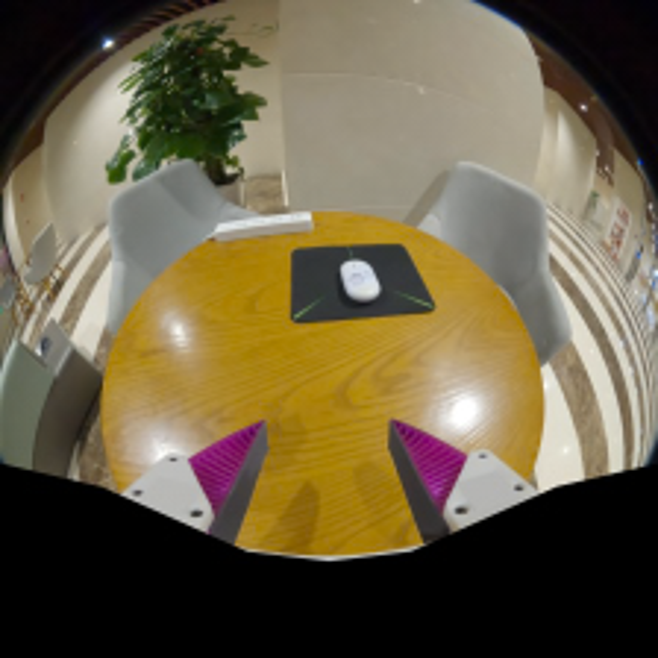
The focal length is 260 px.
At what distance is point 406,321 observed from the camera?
16.03 inches

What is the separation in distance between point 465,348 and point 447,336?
36 mm

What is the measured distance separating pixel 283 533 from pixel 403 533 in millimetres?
138

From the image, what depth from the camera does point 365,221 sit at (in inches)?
23.82

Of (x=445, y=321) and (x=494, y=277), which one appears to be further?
(x=494, y=277)

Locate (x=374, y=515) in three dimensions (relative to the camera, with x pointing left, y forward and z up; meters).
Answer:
(-0.051, 0.232, -0.214)

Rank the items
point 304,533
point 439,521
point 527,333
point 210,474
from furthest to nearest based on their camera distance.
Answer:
point 527,333, point 304,533, point 210,474, point 439,521

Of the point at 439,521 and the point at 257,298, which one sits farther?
the point at 257,298

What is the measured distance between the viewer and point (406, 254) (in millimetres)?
516

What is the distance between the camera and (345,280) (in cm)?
43.0

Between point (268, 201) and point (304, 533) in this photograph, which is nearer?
point (304, 533)

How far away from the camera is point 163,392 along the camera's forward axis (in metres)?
0.321

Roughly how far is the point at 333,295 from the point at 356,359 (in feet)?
0.431

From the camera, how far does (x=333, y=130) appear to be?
750mm

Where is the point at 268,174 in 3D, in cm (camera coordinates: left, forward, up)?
(83.6, 302.3, 211.3)

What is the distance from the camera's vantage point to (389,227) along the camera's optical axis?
0.591 metres

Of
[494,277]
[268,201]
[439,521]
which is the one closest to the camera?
[439,521]

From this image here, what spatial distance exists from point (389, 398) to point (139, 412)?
37.4 centimetres

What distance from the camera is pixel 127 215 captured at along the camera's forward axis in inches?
29.23

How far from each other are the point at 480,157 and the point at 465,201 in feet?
1.114

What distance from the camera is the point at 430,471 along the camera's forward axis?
9.5 centimetres

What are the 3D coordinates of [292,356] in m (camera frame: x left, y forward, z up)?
(0.053, 0.366, -0.041)

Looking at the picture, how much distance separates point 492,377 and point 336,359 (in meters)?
0.248
